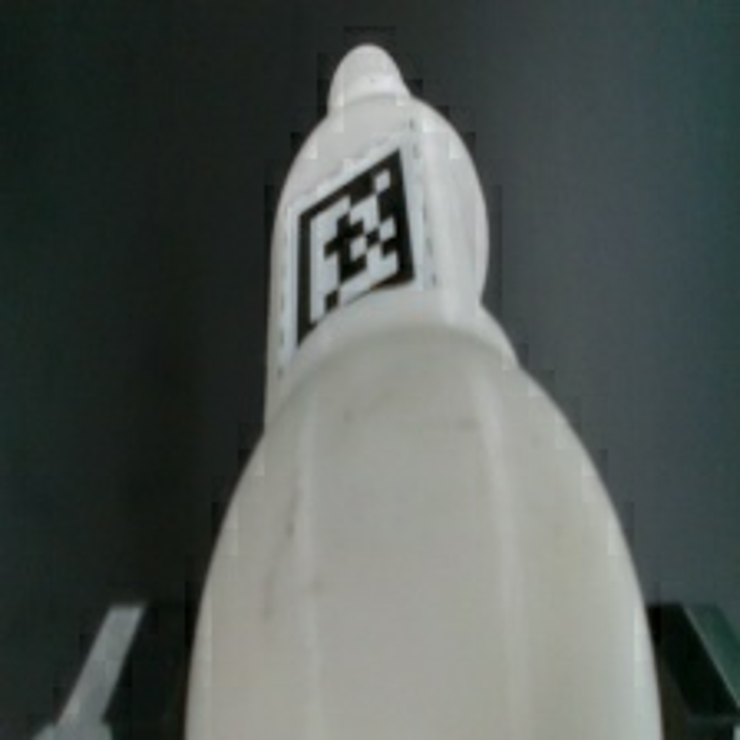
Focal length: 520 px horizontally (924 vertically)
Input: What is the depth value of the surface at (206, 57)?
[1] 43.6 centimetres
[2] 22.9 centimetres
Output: 2
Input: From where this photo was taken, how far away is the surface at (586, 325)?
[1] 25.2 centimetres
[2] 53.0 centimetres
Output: 1
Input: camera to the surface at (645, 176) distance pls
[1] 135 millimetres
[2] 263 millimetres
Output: 2
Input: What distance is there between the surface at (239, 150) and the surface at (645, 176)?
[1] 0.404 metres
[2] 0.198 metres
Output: 2
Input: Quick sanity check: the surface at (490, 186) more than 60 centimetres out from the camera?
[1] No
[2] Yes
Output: 1
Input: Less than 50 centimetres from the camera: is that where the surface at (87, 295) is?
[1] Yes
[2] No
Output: 1
